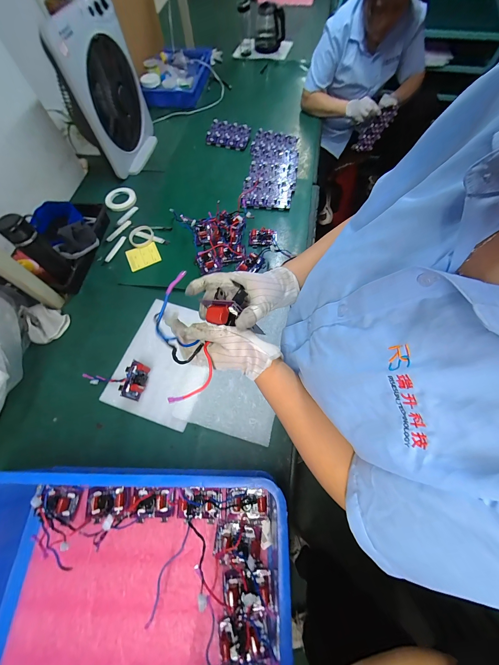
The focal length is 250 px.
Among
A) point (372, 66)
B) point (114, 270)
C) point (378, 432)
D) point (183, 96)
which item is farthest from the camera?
point (183, 96)

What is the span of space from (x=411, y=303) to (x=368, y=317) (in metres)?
0.039

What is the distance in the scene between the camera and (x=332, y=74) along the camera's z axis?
1.144 metres

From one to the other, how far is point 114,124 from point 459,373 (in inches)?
53.86

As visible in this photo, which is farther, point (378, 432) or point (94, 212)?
point (94, 212)

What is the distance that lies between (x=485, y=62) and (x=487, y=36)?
0.104m

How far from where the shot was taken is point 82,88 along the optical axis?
33.46 inches

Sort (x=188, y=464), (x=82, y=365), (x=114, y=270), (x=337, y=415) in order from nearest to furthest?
(x=337, y=415)
(x=188, y=464)
(x=82, y=365)
(x=114, y=270)

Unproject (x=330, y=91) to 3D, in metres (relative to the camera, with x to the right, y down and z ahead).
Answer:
(0.369, -1.099, 1.151)

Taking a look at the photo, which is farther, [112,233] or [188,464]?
[112,233]

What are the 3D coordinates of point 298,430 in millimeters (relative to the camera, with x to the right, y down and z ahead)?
(62, 123, 318)

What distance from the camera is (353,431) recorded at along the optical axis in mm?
251

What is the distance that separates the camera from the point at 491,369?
0.505ft

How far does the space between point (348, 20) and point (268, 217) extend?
0.878 meters

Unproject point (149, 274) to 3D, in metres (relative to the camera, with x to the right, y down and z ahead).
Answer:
(-0.351, -0.205, 0.889)

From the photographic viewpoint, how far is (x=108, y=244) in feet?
3.104

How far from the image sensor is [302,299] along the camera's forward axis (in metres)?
0.369

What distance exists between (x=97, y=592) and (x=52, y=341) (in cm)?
65.0

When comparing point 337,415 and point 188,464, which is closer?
point 337,415

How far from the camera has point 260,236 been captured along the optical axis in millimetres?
895

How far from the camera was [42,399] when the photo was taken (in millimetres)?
713

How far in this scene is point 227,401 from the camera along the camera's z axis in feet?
2.254

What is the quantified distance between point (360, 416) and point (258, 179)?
103.2 centimetres
